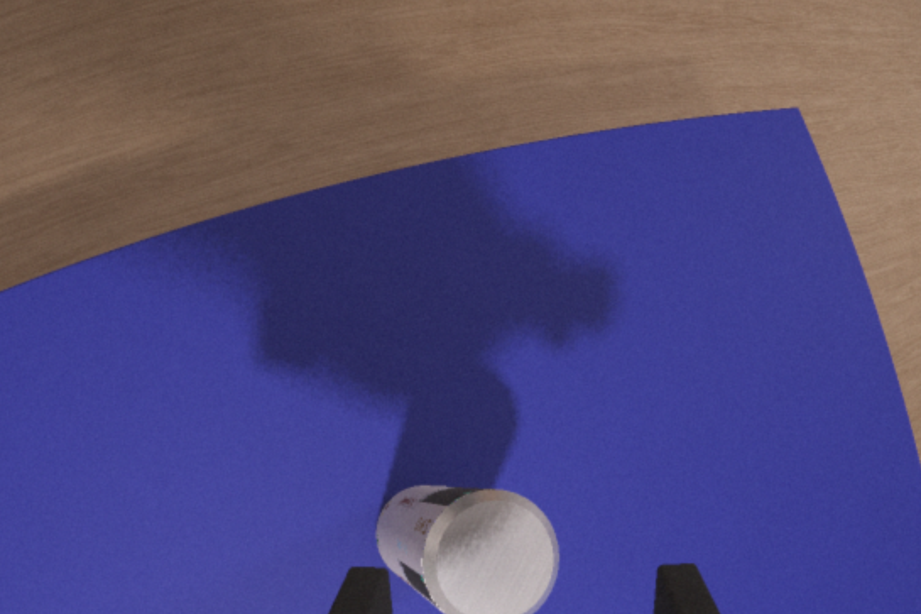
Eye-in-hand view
Question: Move the end effector until it points at point [560, 303] — how far in each direction, sideways and vertical, in centimeters?
Answer: 2.4cm to the right / 5.1cm up

Question: What's the along-axis gap between the gripper tips and the can, in centimeters?
Answer: 6.1cm

Question: Left of the end effector or right of it, where's the can?
Answer: left

Question: Would the hand remain short of point [560, 303] following a 30cm forward move along its axis? Answer yes or no.
Answer: no

Question: Point [291, 581] sideways from the fingers: how far, in centimeters?
Answer: 12.2cm to the left

Question: would 6cm of forward travel leave the gripper short of point [291, 581]
Answer yes or no.
Answer: yes

Question: Say whether point [421, 418] is left of the gripper. Answer yes or no.
Answer: yes

Question: Would the hand remain short of point [421, 418] following a 10cm forward move along its axis? Answer yes or no.
Answer: yes

